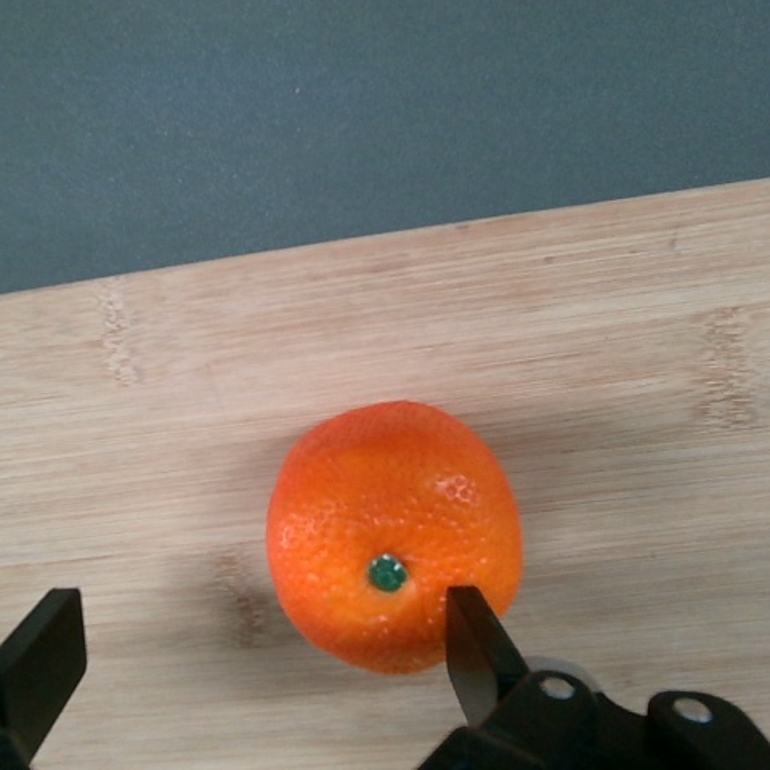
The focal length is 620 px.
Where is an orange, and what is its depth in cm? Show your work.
Position in the image: (392, 504)
Edge pixels: (270, 569), (516, 507)
Size in the image = √((516 - 270)² + (569 - 507)²) = 254 px
Actual size ≈ 6.4 cm
Distance = focal length · actual size / size in the image = 620 · 6.4 / 254 = 15.6 cm
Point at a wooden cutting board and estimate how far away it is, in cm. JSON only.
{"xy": [89, 433], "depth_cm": 20.6}
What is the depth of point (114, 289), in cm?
19.7
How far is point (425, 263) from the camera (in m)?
0.187
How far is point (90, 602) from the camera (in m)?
0.216
